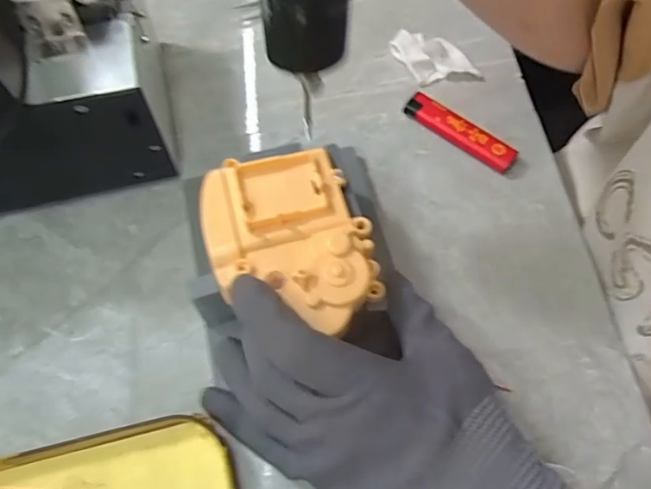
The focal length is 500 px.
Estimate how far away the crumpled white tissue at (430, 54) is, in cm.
36.0
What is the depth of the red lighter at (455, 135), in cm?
33.0
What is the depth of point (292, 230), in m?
0.23
